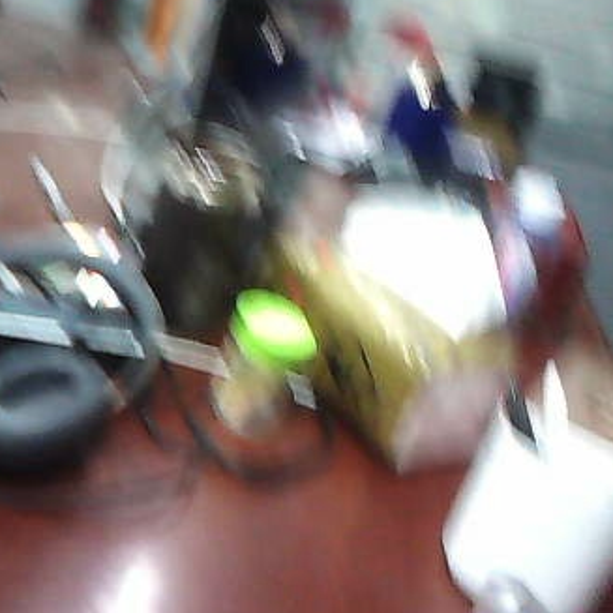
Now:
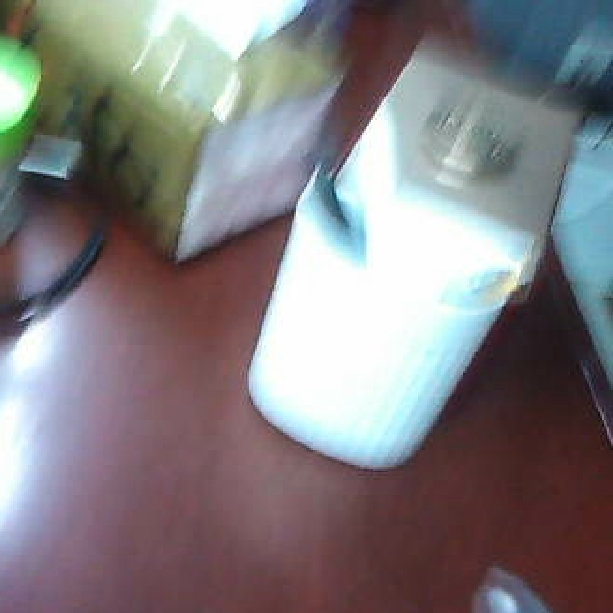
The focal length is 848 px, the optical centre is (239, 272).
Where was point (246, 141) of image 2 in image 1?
[455, 398]
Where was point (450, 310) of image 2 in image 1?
[607, 511]
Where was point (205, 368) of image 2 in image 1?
[411, 546]
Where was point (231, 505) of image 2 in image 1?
out of view
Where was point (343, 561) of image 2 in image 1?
out of view
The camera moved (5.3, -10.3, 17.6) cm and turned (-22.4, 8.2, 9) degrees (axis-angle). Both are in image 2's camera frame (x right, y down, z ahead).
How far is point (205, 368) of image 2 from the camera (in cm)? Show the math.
In image 1: (411, 546)
Lens distortion: small
With the camera's turn undone = (411, 546) rotated by (22.4, -8.2, -9) degrees = (295, 185)
Disparity in y = 185 - 368 = -183 px
Pixels from centre = 185 - 272 = -87 px
Depth = (focal length · move down - pixels from centre · move ahead) / disparity = (848 · (-10.3) - (-87) · 17.6) / (-183) = (-8734.4 - (-1531.2)) / (-183) = -7203.2 / (-183) = 39.4 cm
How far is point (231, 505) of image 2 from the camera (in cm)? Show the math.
In image 1: out of view, so can't triangulate
Depth by eye ≈ 34.5 cm
